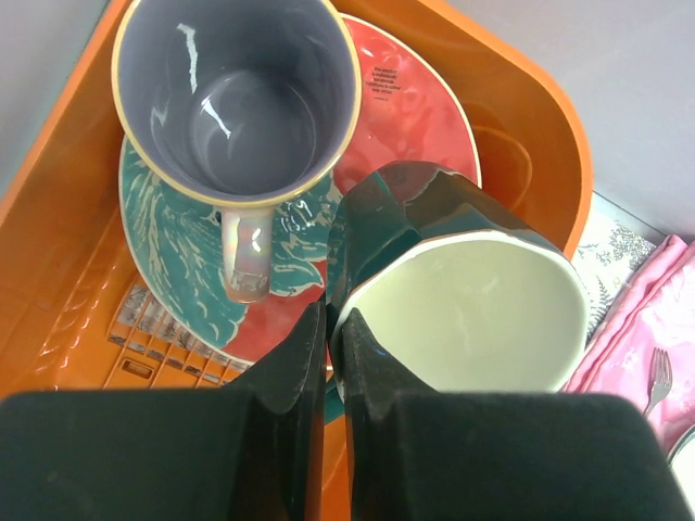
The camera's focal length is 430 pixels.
### What's the depth to the point at (349, 217)? Use millimeters. Just the number.
162

### What distance separates the point at (288, 345) from the camera? Use millimeters. Just the number.
104

### I need to know which is nearer the camera, the point at (432, 404) or the point at (98, 377).
point at (432, 404)

### For this image, determine the depth of the point at (654, 198). Use millimeters. Just the number.
425

